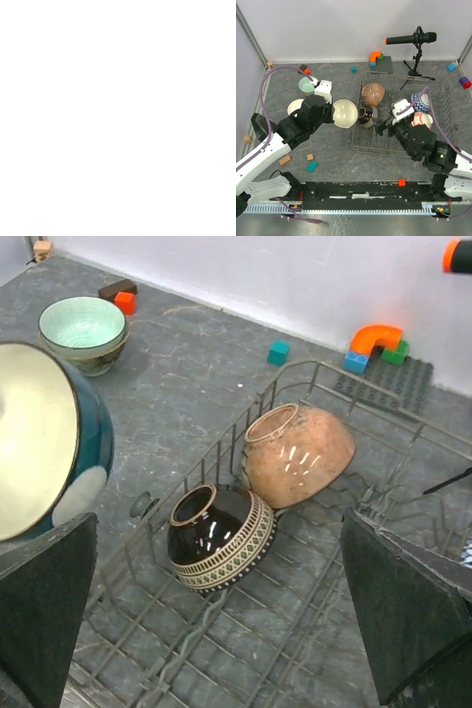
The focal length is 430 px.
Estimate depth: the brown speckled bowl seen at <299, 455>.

0.40 m.

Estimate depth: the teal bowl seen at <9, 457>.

0.26 m.

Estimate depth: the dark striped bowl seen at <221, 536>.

0.36 m.

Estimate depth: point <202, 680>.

0.38 m.

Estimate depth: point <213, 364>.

0.64 m.

